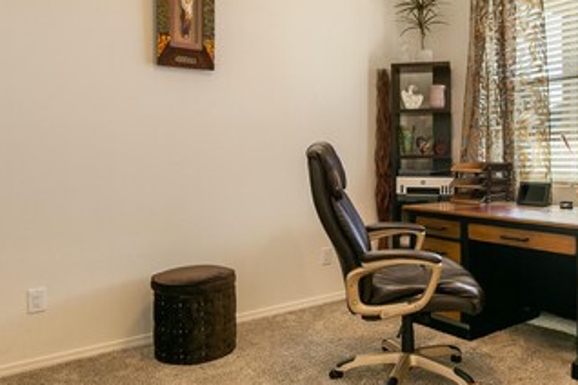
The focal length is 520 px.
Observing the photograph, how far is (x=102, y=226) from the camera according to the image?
9.99 feet

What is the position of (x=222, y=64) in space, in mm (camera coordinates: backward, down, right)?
(-3330, -811, -397)

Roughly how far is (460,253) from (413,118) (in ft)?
4.59

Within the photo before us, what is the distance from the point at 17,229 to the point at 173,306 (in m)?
0.85

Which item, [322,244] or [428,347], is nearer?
[428,347]

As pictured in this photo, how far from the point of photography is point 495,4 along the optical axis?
134 inches

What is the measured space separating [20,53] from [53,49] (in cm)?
15

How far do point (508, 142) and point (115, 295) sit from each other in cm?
258

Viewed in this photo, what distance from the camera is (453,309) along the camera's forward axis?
2.13 m

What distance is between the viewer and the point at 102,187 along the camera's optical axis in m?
3.03

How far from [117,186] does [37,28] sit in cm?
89

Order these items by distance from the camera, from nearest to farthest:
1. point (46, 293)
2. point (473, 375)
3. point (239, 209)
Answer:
1. point (473, 375)
2. point (46, 293)
3. point (239, 209)

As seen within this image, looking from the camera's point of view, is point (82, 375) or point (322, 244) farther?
point (322, 244)

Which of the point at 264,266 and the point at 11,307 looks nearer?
the point at 11,307

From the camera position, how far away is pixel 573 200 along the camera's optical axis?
9.91 feet

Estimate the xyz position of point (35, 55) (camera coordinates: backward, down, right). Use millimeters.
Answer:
(-2811, -701, -1246)

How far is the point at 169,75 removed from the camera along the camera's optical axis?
125 inches

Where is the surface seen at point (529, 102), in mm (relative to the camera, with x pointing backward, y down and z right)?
(-3242, -597, 1603)

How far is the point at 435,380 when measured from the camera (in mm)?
2413

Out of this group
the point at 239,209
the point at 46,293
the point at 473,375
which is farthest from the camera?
the point at 239,209

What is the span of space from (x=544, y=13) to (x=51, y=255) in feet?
10.6

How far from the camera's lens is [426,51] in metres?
3.75

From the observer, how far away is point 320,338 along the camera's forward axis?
3.06 meters
